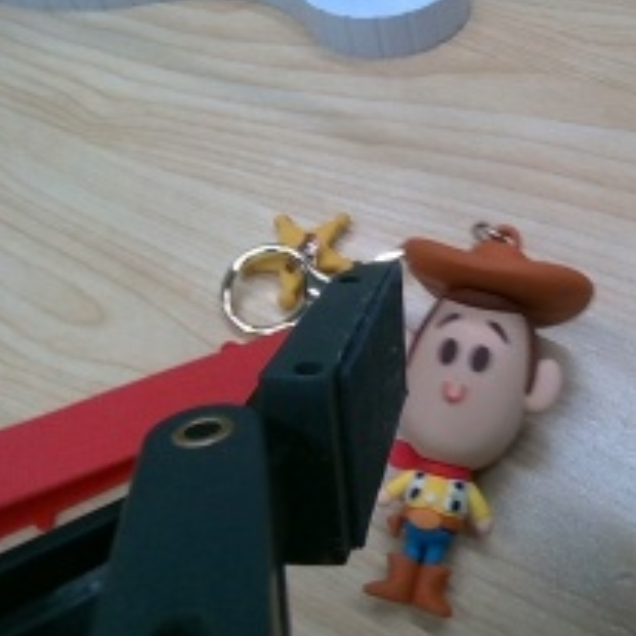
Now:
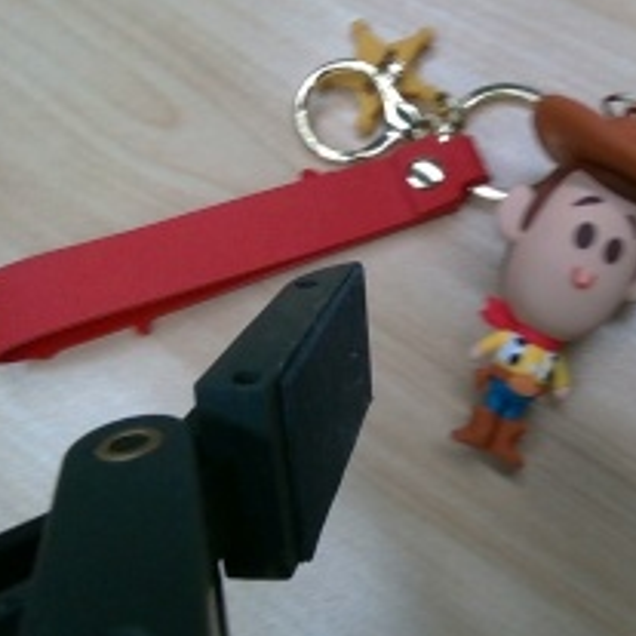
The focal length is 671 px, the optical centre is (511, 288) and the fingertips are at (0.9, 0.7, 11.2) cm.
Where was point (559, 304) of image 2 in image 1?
[453, 428]
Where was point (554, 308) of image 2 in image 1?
[450, 434]
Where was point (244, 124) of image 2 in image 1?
[170, 313]
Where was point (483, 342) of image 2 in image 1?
[391, 485]
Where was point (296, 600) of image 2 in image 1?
out of view
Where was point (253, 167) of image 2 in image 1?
[177, 350]
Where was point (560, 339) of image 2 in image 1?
[469, 467]
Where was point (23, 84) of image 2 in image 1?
out of view
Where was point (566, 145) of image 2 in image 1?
[439, 279]
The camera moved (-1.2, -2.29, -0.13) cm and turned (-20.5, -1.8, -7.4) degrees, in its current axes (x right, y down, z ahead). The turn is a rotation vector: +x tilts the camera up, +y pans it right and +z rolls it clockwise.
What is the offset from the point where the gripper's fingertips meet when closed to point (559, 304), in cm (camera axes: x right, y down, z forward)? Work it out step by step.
Same point in image 1: (453, 428)
Lens distortion: small
Corrected for the turn = (453, 428) rotated by (20.5, 1.8, 7.4) degrees = (473, 179)
Shift in y = 179 − 304 = -125 px
Pixels from centre = 179 − 288 = -109 px
Depth = (focal length × move down − pixels from centre × move ahead) ÷ shift = (671 × (-2.29) − (-109) × (-0.13)) ÷ (-125) = (-1536.59 − 14.17) ÷ (-125) = -1550.76 ÷ (-125) = 12.4 cm
Right of the camera = (x − centre x) × depth ÷ focal length = (559 − 511) × 12.4 ÷ 671 = 0.9 cm
Down from the camera = (y − centre y) × depth ÷ focal length = (304 − 288) × 12.4 ÷ 671 = 0.3 cm
From the fingertips = (right, down, depth) − fingertips = (0.9, 0.3, 12.4) − (0.9, 0.7, 11.2) = (0.0, -0.4, 1.2) cm
Between the fingers? maybe
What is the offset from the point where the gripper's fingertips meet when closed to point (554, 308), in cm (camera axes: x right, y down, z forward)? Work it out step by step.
Same point in image 1: (450, 434)
Lens distortion: small
Corrected for the turn = (450, 434) rotated by (20.5, 1.8, 7.4) degrees = (469, 184)
Shift in y = 184 − 308 = -124 px
Pixels from centre = 184 − 288 = -104 px
Depth = (focal length × move down − pixels from centre × move ahead) ÷ shift = (671 × (-2.29) − (-104) × (-0.13)) ÷ (-124) = (-1536.59 − 13.52) ÷ (-124) = -1550.11 ÷ (-124) = 12.5 cm
Right of the camera = (x − centre x) × depth ÷ focal length = (554 − 511) × 12.5 ÷ 671 = 0.8 cm
Down from the camera = (y − centre y) × depth ÷ focal length = (308 − 288) × 12.5 ÷ 671 = 0.4 cm
From the fingertips = (right, down, depth) − fingertips = (0.8, 0.4, 12.5) − (0.9, 0.7, 11.2) = (-0.1, -0.3, 1.3) cm
Between the fingers? maybe
